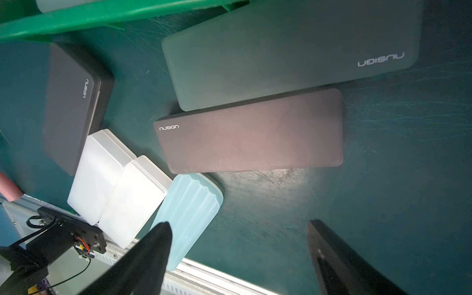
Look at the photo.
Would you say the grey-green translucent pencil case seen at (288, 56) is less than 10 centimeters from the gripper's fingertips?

Nope.

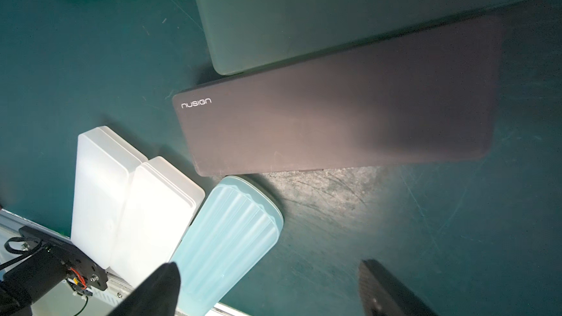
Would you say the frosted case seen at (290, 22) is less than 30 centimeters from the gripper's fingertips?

Yep.

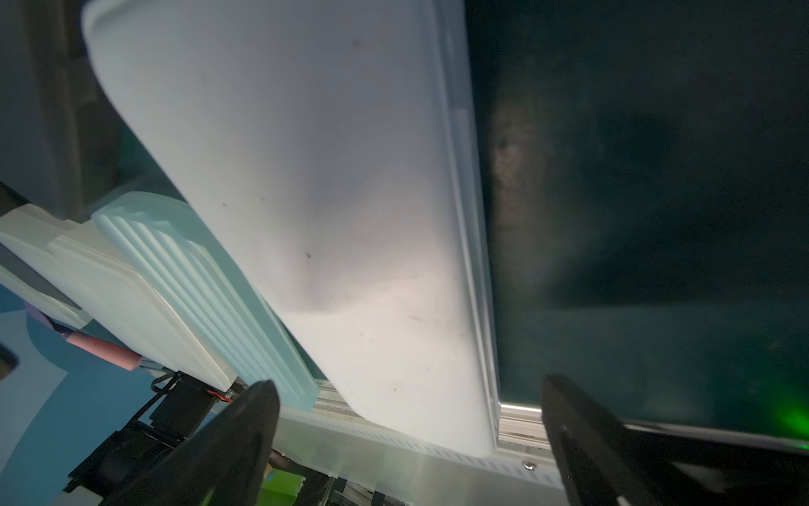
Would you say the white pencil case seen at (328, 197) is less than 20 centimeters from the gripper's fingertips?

Yep.

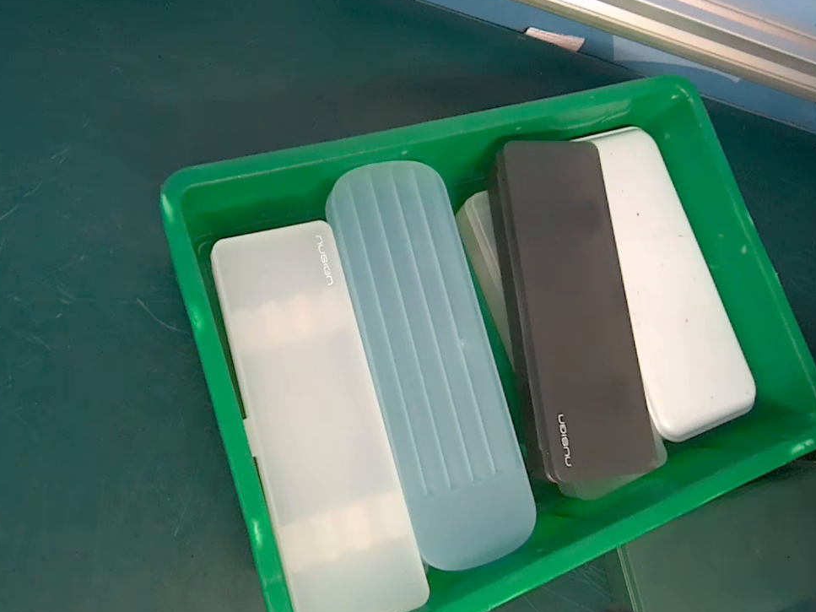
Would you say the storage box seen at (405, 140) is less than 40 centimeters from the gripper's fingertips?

Yep.

